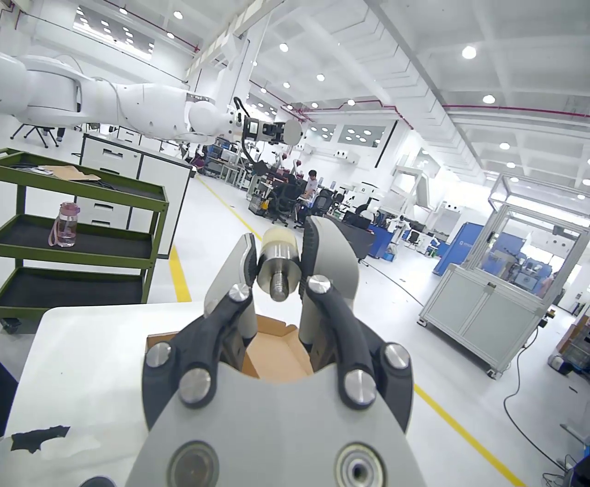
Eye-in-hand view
(1) Depth ordering question: pixel (274, 360) in front of the green cart at (82, 249) relative to the camera? Return a boolean.
Solution: True
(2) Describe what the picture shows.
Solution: A two-fingered gripper holds a small metal part with a rounded, pale top above an open cardboard box on a white table, in a bright workshop with a shelved cart, a white robot arm and people working at desks in the background.
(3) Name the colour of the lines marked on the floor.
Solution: Yellow
